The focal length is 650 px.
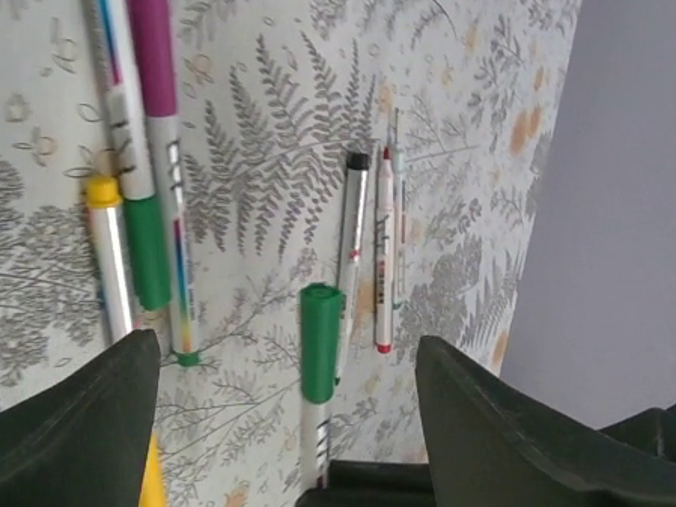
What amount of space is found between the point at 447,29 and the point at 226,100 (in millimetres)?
202

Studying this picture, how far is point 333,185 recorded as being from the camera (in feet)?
1.074

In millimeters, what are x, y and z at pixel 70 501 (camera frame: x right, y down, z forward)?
(-37, 35, 87)

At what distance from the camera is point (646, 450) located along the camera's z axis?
189 mm

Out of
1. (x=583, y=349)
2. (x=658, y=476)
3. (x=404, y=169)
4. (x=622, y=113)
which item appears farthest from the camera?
(x=583, y=349)

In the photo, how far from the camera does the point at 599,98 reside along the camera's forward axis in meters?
0.680

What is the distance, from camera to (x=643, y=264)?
26.97 inches

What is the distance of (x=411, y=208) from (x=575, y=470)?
347 millimetres

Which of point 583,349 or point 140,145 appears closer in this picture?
point 140,145

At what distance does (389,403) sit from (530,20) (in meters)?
0.319

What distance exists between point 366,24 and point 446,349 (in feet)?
0.745

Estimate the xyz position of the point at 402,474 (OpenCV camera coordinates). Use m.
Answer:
(0.022, 0.076, 0.223)

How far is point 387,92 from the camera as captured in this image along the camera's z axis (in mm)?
351

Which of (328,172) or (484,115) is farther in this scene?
(484,115)

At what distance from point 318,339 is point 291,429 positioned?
183 millimetres

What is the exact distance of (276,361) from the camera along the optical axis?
321 mm

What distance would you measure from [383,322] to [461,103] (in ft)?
0.518

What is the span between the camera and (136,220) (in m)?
0.210

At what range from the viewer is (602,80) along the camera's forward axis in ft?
2.218

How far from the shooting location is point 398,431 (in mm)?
494

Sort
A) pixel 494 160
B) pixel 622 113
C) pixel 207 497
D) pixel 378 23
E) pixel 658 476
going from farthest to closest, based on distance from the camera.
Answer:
pixel 622 113 > pixel 494 160 > pixel 378 23 > pixel 207 497 > pixel 658 476

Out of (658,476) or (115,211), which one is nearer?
(658,476)

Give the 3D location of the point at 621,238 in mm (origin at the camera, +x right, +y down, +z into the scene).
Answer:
(294, -16, 692)
